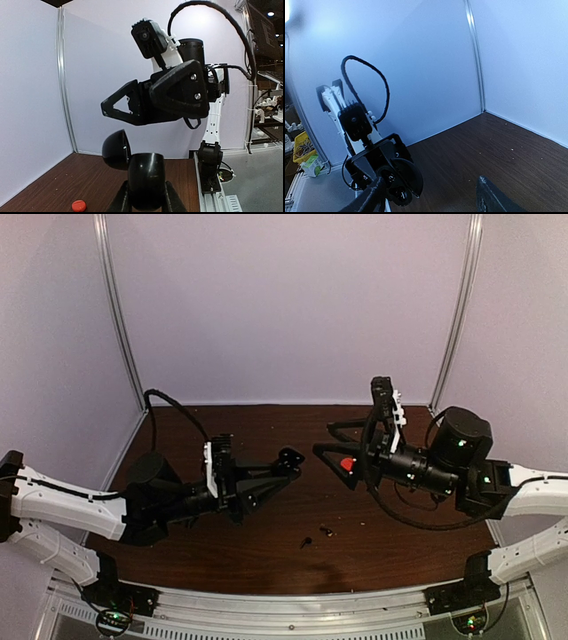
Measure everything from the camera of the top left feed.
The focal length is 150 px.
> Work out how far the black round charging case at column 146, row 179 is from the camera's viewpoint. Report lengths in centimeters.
Roughly 7.1 centimeters.
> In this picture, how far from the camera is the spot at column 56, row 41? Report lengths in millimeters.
Depth: 738 millimeters.
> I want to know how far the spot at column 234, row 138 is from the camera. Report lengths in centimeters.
Depth: 65.6 centimeters.
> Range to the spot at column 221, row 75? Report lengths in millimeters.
Maybe 452 millimeters.
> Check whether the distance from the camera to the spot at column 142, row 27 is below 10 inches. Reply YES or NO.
YES.
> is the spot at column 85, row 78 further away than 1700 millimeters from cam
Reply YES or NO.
NO.
